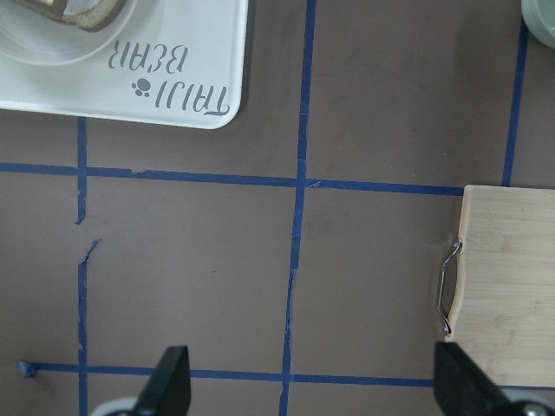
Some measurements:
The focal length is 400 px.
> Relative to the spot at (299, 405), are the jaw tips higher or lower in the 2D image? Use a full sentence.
The jaw tips are higher in the 2D image.
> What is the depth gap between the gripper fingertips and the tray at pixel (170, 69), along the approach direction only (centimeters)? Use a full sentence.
Projected onto the approach axis, the distance from the fingertips to the tray at pixel (170, 69) comes to 29 cm.
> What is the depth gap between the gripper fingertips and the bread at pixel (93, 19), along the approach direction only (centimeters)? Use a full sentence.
Projected onto the approach axis, the distance from the fingertips to the bread at pixel (93, 19) comes to 28 cm.
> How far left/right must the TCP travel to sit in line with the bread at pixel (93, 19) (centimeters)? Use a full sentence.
Measured left/right from the fingertips, the bread at pixel (93, 19) sits 20 cm to the left.
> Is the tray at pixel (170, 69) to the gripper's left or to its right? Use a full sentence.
To bring the tool in line with the tray at pixel (170, 69), nudge it left.
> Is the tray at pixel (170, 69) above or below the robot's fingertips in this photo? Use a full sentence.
The tray at pixel (170, 69) appears above the robot's fingertips in the photo.
